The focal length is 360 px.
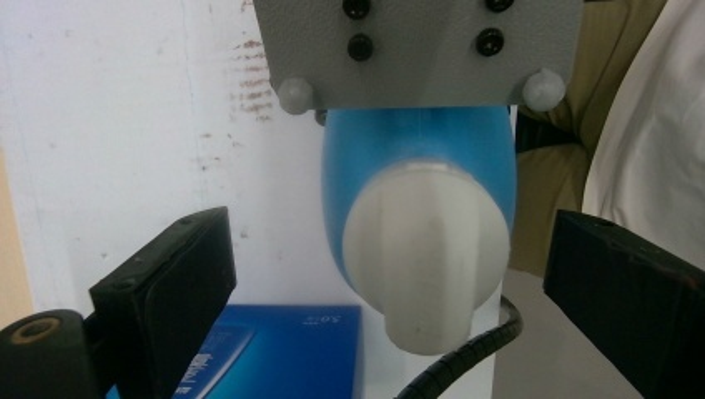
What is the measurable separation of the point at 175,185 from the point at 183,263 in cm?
31.6

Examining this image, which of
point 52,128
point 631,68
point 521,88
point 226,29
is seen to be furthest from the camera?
point 631,68

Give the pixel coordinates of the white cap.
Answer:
(424, 256)

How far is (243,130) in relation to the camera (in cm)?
34.1

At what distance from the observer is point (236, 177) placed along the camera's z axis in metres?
0.351

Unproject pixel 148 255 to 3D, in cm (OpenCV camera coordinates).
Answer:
(-4.2, 1.1, 7.4)

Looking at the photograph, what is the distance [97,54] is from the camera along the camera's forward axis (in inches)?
13.25

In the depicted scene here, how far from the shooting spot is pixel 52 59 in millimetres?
340

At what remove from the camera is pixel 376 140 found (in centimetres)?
11.1

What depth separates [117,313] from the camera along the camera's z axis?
6.1cm

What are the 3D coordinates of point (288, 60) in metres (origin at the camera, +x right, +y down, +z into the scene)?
(-0.015, -0.033, 0.086)

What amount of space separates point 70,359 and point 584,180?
1.593 feet

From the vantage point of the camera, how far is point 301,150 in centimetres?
34.2

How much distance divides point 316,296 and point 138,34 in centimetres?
30.2

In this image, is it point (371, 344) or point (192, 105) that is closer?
point (192, 105)

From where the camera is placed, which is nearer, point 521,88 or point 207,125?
point 521,88

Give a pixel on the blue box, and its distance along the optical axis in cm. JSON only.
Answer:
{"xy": [275, 349], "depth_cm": 29.8}

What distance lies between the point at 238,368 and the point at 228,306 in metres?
0.109

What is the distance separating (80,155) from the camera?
1.173 feet
